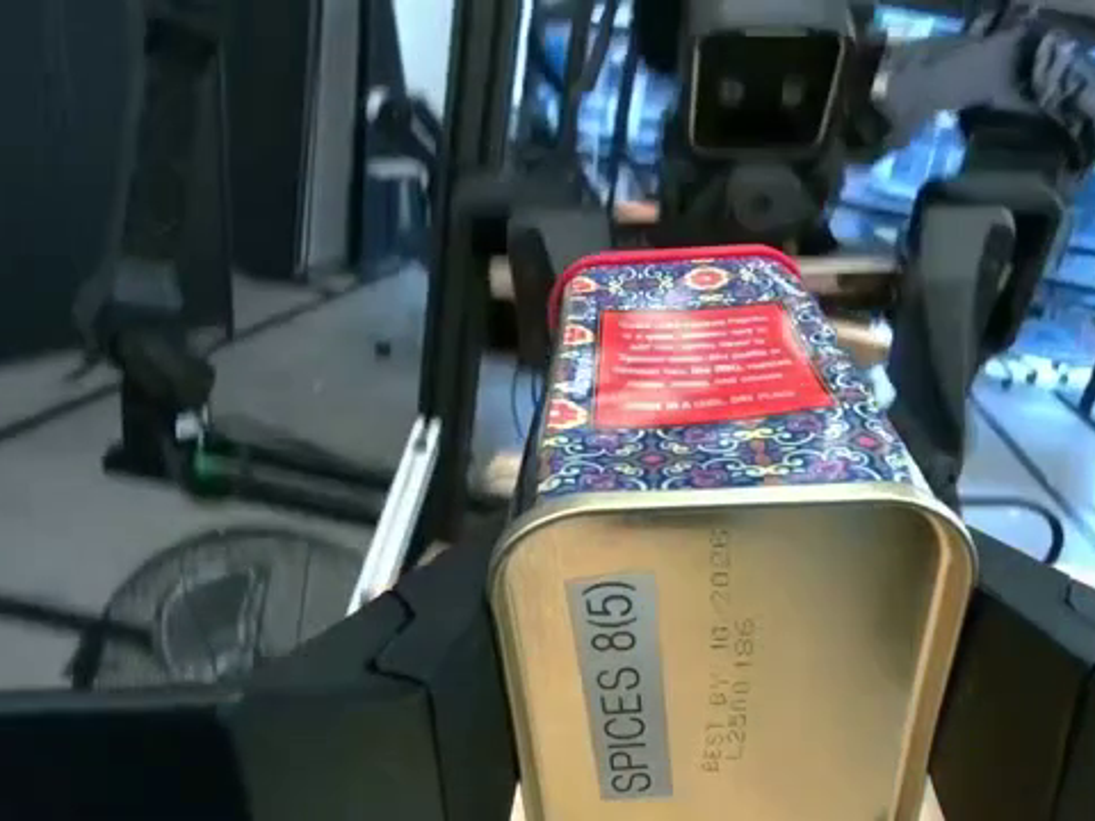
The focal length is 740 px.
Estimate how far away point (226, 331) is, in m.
3.143
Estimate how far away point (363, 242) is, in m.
3.862
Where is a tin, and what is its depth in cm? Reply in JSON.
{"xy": [733, 559], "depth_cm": 7.4}
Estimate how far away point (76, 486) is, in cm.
201.8
